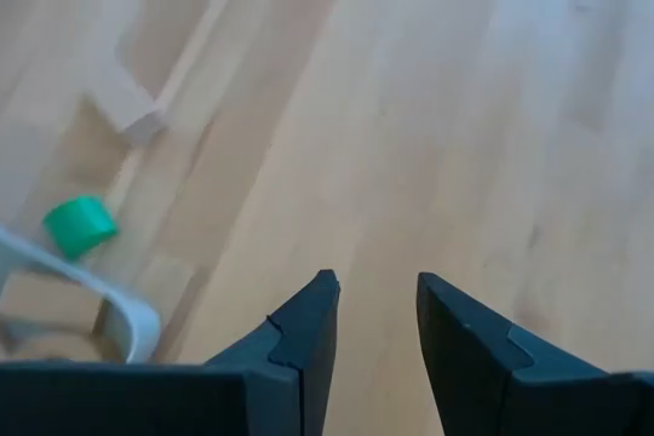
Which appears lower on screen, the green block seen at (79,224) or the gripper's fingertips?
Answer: the gripper's fingertips
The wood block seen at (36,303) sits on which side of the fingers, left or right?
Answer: left
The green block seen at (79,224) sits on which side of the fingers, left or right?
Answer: left
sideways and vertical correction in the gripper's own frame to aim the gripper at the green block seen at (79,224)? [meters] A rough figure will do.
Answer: left: 0.19 meters and down: 0.04 meters
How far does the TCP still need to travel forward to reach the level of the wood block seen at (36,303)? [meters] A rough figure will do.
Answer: ~0.12 meters
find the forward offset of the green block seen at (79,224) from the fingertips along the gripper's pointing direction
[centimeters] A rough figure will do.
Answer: ~15 centimeters
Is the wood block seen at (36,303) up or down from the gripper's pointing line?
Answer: down
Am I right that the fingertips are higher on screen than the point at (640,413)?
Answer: yes
